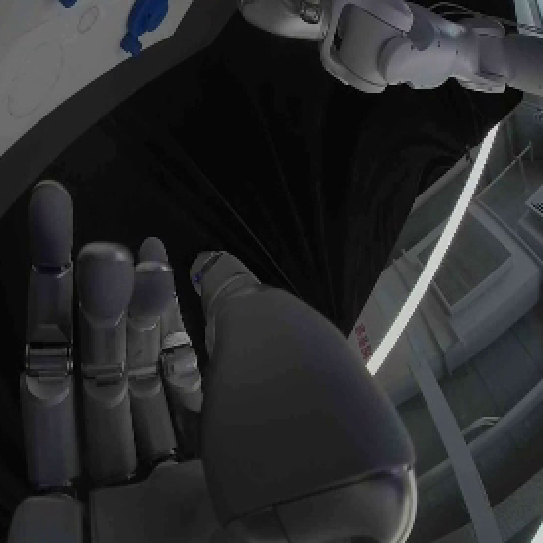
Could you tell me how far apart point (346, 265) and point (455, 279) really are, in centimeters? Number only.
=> 133.1
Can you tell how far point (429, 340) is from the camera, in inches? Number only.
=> 80.1
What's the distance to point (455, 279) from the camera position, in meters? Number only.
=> 2.053
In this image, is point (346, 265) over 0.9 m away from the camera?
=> yep
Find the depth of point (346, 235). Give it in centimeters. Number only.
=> 136.5
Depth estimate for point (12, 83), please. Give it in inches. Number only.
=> 4.6
